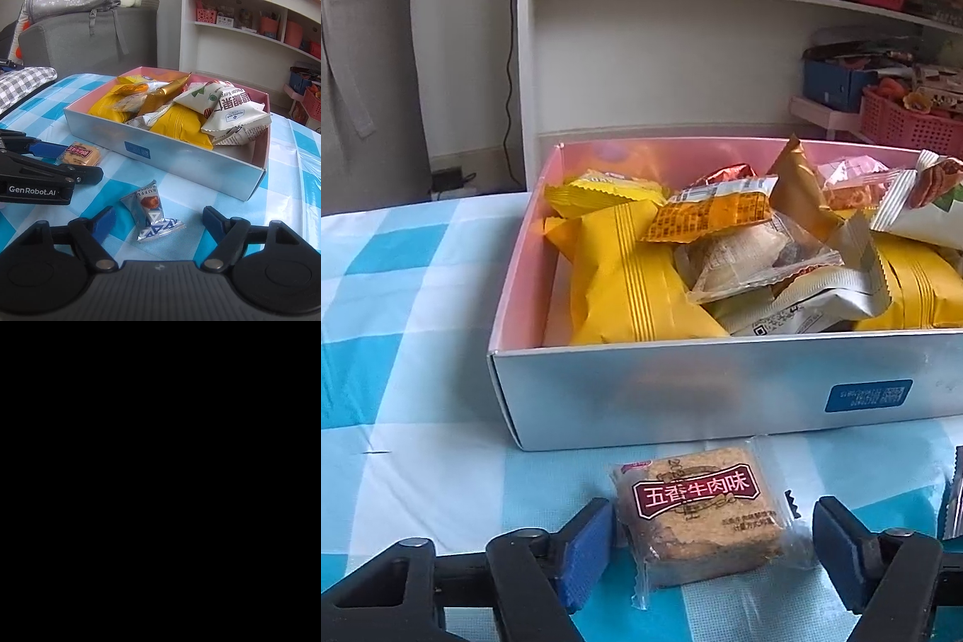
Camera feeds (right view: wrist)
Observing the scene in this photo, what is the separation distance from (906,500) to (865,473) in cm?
1.8

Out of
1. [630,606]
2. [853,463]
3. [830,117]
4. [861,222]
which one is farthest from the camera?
[830,117]

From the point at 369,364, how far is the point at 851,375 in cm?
19.9

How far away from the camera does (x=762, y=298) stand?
0.625ft

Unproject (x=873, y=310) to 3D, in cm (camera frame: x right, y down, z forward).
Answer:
(8.1, -0.5, 17.3)

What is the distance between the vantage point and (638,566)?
0.448 feet

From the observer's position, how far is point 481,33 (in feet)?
3.128

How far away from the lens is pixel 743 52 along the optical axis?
112.2 centimetres

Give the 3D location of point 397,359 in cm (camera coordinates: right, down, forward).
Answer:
(-11.0, 1.4, 21.7)

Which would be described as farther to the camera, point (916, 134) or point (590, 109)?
point (590, 109)

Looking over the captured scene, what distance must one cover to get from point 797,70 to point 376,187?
97.6cm

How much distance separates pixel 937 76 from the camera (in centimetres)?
84.6

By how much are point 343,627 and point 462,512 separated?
10.2 centimetres

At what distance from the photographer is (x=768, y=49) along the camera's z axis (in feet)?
3.679

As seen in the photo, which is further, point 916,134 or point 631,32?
point 631,32

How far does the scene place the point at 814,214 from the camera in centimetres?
20.5

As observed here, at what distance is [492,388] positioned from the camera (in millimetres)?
204

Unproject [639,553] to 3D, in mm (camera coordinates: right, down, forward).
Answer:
(-2, 64, 137)

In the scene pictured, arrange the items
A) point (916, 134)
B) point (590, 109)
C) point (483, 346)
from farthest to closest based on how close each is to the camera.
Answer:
point (590, 109)
point (916, 134)
point (483, 346)

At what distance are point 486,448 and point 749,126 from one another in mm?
1225

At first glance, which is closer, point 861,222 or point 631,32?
point 861,222

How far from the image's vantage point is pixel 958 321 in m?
0.183

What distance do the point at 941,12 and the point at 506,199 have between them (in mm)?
1123
